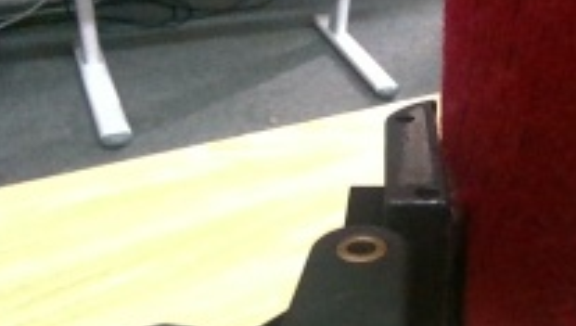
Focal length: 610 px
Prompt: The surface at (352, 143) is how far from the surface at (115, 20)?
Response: 64.0in

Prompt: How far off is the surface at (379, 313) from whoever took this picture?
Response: 2.5in

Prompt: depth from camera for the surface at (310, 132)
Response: 21.6in

